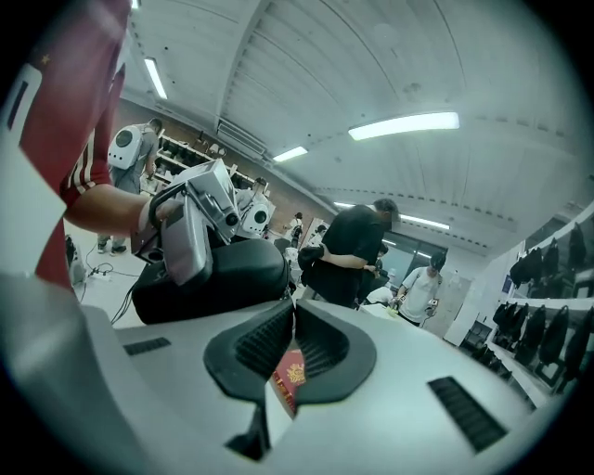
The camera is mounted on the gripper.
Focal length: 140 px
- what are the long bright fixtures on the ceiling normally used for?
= they're used to light up the room.
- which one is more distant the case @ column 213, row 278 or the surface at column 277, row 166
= surface at column 277, row 166
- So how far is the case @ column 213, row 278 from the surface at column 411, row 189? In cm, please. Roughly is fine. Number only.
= 343
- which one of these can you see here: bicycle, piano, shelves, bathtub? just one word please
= shelves
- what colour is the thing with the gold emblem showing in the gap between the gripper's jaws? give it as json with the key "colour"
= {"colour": "red"}
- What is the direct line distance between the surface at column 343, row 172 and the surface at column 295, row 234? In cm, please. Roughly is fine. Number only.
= 227
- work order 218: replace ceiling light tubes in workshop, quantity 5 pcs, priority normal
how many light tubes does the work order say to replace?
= the work order says to replace 5 pcs.
